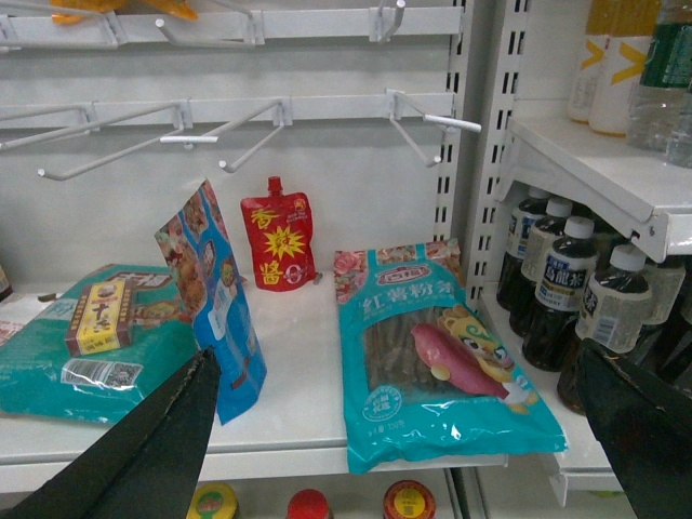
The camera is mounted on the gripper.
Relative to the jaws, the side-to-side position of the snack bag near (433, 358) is 7.7 centimetres to the right.
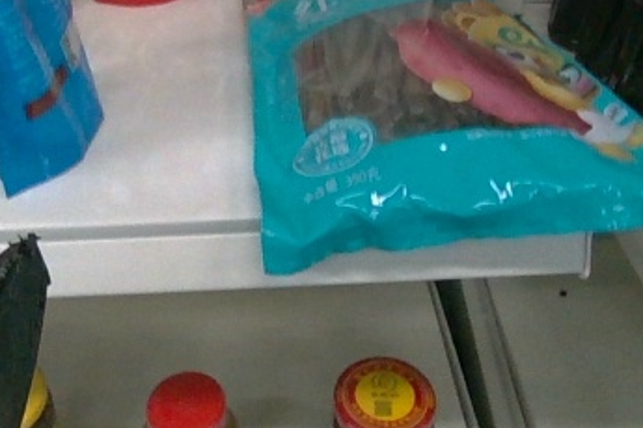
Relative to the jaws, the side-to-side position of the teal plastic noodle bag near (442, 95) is 7.5 centimetres to the right.
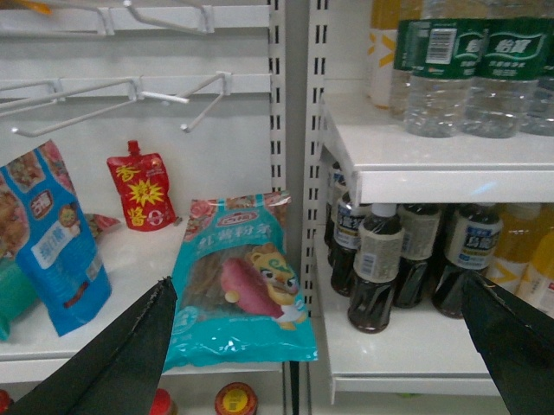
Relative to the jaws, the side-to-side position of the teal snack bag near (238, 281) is 7.0 centimetres to the left.
